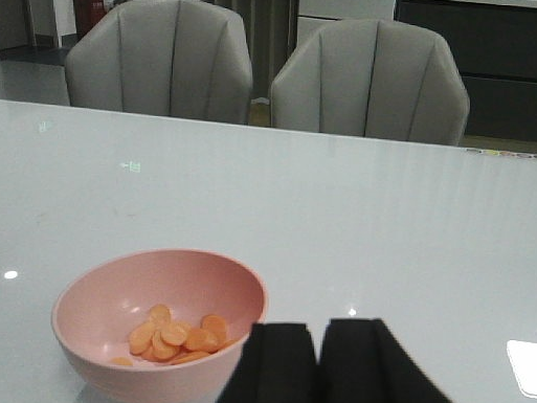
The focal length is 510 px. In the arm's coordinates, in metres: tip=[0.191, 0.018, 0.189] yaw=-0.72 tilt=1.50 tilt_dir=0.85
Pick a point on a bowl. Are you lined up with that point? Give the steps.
Bowl: at (107, 301)
Where the gripper would land if it went straight down: (319, 360)
Error right in the picture ~ -0.141 m
Error up in the picture ~ 0.214 m
Picture right, in the arm's axes = (cos(yaw), sin(yaw)) = (cos(-0.72), sin(-0.72)) = (0.752, -0.659)
Picture up, in the arm's axes = (-sin(yaw), cos(yaw)) = (0.659, 0.752)
Move = error right * picture right + error up * picture up = -0.141 * (0.752, -0.659) + 0.214 * (0.659, 0.752) = (0.035, 0.254) m
Target = tip + move = (0.191, 0.018) + (0.035, 0.254) = (0.226, 0.272) m
Length of the move = sqrt(0.035**2 + 0.254**2) = 0.256 m
Lined up (within 0.02 m)? 0.256 >= 0.02, so no
